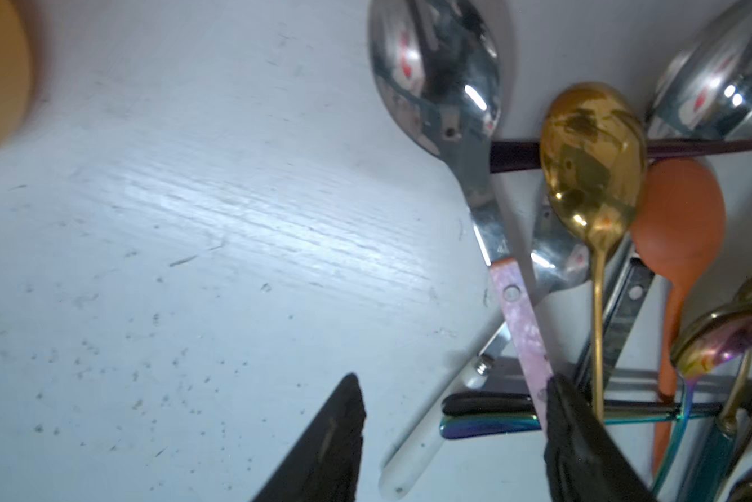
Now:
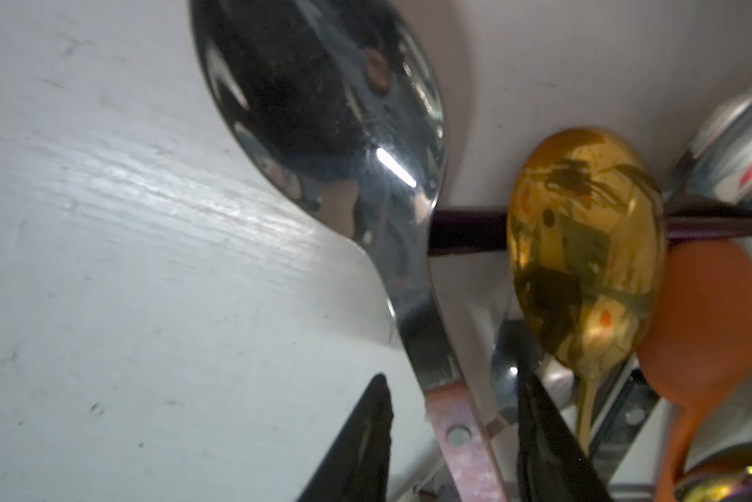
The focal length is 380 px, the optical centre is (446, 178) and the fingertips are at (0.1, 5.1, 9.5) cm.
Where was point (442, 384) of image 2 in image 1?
[500, 257]
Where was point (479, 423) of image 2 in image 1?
[526, 285]
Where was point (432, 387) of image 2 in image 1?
[494, 259]
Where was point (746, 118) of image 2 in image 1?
[688, 67]
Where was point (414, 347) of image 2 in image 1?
[482, 227]
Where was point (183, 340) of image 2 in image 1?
[326, 237]
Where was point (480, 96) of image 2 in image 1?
[520, 66]
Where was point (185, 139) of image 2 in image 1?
[342, 96]
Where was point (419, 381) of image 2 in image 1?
[485, 254]
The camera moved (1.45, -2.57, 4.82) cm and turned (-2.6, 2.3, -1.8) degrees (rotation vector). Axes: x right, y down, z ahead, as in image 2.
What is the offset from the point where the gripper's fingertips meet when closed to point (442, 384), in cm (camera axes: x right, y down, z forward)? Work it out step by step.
In image 1: (500, 257)
Lens distortion: small
Corrected for the turn = (500, 257) rotated by (2.6, -2.3, 1.8) degrees = (482, 240)
Shift in y = 240 − 384 = -144 px
Pixels from centre = 240 − 178 = 62 px
Depth = (focal length × move down − pixels from centre × move ahead) / shift = (380 × (-2.57) − 62 × 4.82) / (-144) = (-976.6 − 298.84) / (-144) = -1275.44 / (-144) = 8.9 cm
Right of the camera ≈ -0.1 cm
Down from the camera ≈ 4.5 cm
From the fingertips = (right, down, depth) − fingertips = (-0.1, 4.5, 8.9) − (0.1, 5.1, 9.5) = (-0.2, -0.6, -0.6) cm
Between the fingers? yes
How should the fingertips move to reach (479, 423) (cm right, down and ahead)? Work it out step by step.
In image 1: (526, 285)
Lens distortion: small
Corrected for the turn = (526, 285) rotated by (2.6, -2.3, 1.8) degrees = (506, 268)
Shift in y = 268 − 423 = -155 px
Pixels from centre = 268 − 178 = 90 px
Depth = (focal length × move down − pixels from centre × move ahead) / shift = (380 × (-2.57) − 90 × 4.82) / (-155) = (-976.6 − 433.8) / (-155) = -1410.4 / (-155) = 9.1 cm
Right of the camera ≈ 0.8 cm
Down from the camera ≈ 5.5 cm
From the fingertips = (right, down, depth) − fingertips = (0.8, 5.5, 9.1) − (0.1, 5.1, 9.5) = (0.7, 0.4, -0.4) cm
Between the fingers? yes
